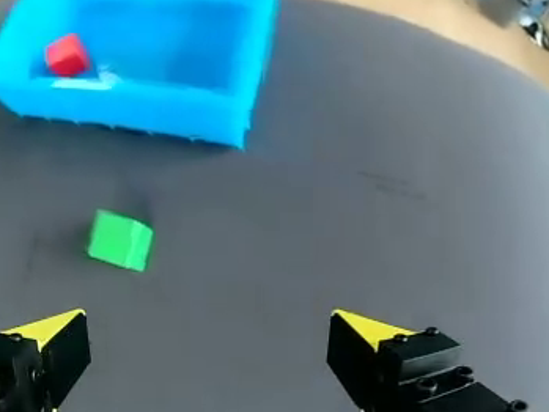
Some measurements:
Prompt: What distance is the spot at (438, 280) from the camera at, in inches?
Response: About 8.9in from the camera.

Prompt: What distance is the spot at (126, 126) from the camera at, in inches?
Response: About 9.1in from the camera.

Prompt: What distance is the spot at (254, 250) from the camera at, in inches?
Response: About 8.9in from the camera.

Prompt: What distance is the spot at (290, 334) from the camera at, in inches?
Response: About 8.4in from the camera.

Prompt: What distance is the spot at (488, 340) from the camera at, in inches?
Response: About 8.4in from the camera.

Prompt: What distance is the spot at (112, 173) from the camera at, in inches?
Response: About 9.3in from the camera.

